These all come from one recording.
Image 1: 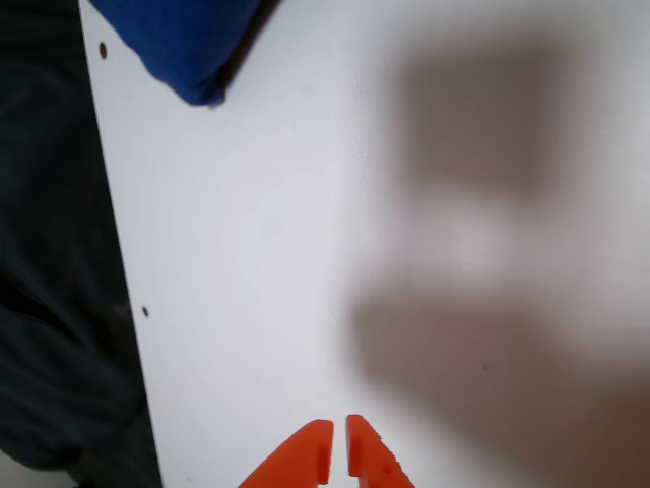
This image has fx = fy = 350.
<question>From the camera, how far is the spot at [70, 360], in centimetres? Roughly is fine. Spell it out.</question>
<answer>Thirty-eight centimetres.</answer>
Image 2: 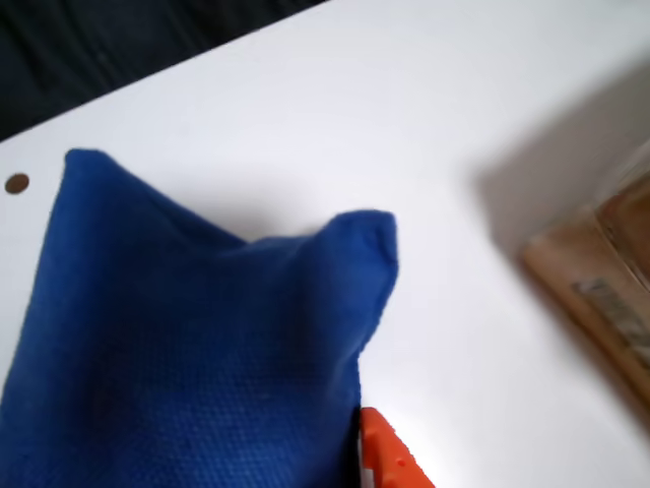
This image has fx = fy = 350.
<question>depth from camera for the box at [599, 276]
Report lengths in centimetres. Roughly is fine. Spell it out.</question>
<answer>Nine centimetres.</answer>
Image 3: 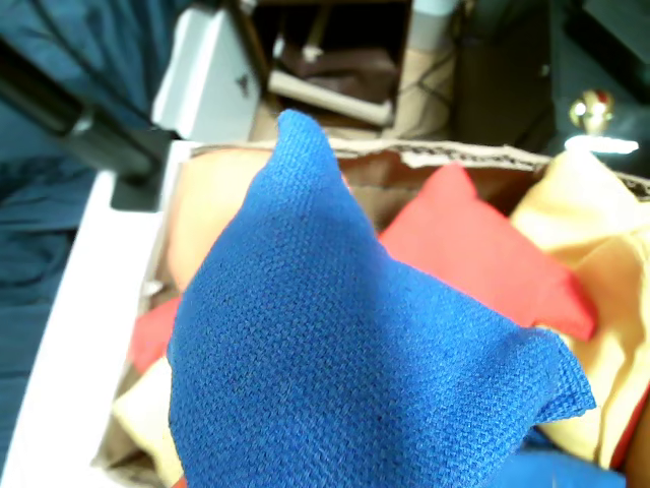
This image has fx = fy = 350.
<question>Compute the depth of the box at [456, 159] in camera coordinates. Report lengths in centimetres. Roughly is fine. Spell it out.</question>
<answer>Thirteen centimetres.</answer>
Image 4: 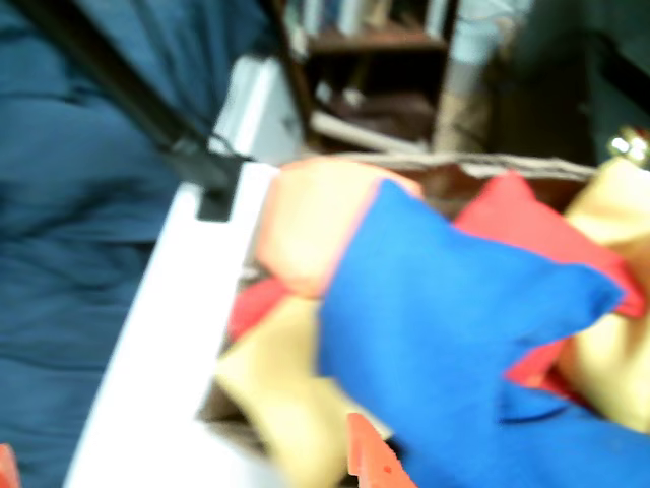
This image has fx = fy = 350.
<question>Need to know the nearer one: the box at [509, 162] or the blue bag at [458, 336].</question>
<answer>The blue bag.</answer>
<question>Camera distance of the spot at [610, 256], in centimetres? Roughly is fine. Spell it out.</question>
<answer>Twelve centimetres.</answer>
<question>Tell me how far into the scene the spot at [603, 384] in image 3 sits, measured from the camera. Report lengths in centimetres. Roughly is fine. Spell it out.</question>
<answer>Ten centimetres.</answer>
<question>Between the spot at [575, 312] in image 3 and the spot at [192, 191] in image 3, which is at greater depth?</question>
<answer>The spot at [192, 191] in image 3.</answer>
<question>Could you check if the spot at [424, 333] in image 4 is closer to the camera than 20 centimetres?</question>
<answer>Yes.</answer>
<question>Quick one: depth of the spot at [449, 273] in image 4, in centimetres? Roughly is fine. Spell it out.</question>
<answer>Eleven centimetres.</answer>
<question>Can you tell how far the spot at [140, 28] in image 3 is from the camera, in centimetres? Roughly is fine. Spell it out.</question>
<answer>Forty-one centimetres.</answer>
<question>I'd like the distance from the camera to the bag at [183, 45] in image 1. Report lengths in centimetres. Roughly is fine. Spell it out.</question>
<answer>Ten centimetres.</answer>
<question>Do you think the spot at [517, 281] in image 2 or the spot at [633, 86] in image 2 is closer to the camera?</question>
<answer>The spot at [517, 281] in image 2.</answer>
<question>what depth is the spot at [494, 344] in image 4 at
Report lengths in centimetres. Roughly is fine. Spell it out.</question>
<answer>Eleven centimetres.</answer>
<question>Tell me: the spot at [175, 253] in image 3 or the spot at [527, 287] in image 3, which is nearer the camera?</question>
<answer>The spot at [527, 287] in image 3.</answer>
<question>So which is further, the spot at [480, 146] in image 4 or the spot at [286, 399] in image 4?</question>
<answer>The spot at [480, 146] in image 4.</answer>
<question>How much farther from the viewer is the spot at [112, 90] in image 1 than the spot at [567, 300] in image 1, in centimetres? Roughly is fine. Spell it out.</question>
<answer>Nine centimetres.</answer>
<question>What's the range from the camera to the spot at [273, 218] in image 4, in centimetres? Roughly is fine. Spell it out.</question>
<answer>Sixteen centimetres.</answer>
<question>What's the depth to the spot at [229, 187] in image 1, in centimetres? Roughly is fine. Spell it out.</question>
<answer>Sixteen centimetres.</answer>
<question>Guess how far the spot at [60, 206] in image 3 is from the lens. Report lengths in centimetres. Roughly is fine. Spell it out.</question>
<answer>Thirty-four centimetres.</answer>
